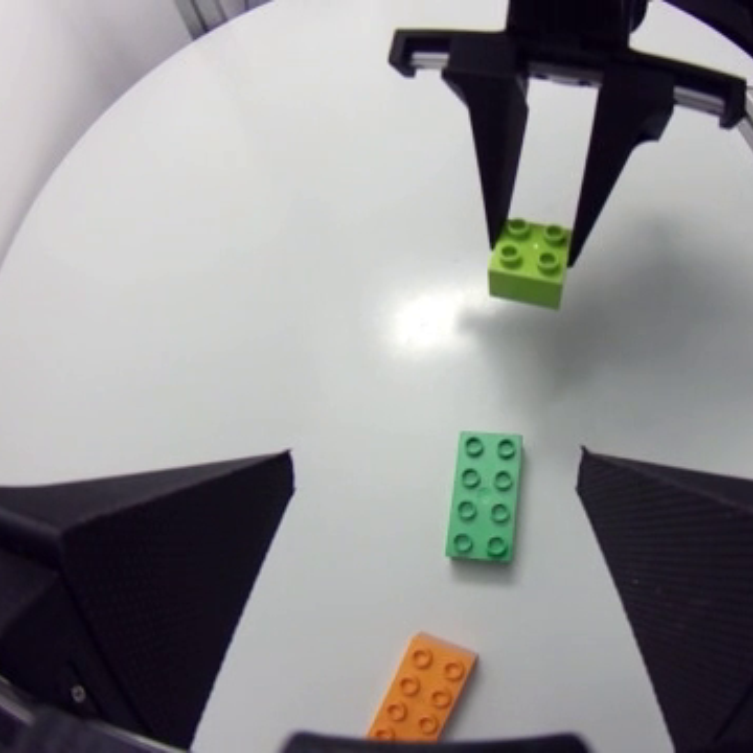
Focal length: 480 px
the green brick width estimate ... 3.1 cm
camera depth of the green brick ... 21.8 cm
